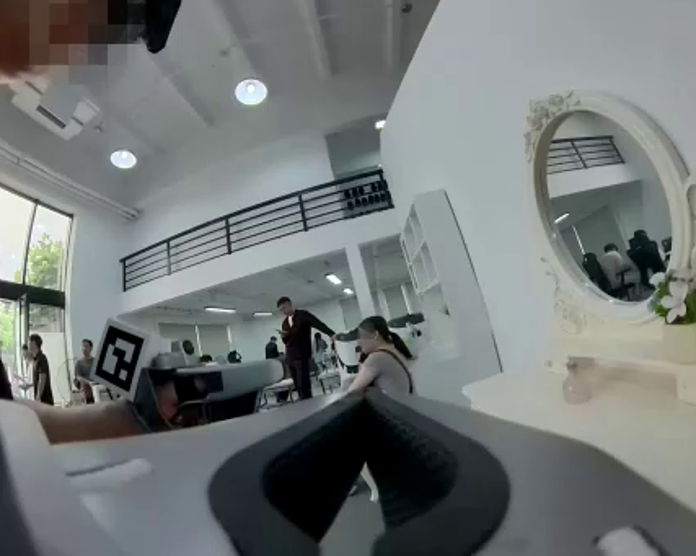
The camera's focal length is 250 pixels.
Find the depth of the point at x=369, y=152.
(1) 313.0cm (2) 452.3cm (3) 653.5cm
2
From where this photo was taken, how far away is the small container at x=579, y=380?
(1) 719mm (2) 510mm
2
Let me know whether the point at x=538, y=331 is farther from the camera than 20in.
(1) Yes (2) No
1
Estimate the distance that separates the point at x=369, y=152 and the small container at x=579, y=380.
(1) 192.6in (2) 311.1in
1
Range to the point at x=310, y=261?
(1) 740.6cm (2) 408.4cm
2
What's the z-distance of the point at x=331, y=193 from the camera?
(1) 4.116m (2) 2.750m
1
